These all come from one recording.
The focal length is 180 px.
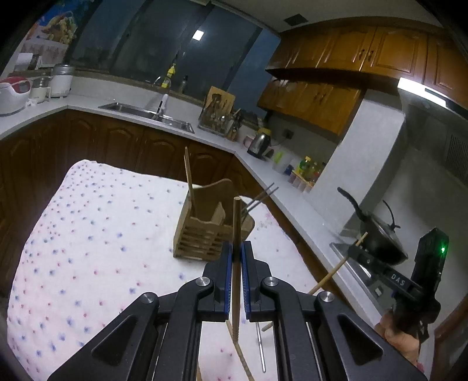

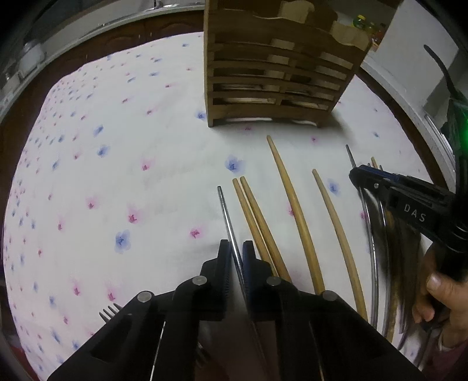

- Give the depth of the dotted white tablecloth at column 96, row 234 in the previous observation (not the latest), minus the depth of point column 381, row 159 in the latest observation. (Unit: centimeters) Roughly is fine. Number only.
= 13
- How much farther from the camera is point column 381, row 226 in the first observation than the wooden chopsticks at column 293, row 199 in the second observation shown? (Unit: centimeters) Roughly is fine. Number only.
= 41
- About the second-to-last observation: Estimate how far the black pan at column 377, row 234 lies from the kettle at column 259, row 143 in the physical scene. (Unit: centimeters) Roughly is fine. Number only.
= 120
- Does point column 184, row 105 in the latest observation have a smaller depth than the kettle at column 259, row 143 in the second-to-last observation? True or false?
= True
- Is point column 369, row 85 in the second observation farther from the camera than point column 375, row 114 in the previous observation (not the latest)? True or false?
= False
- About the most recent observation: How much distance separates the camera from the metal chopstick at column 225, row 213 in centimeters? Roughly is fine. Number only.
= 13
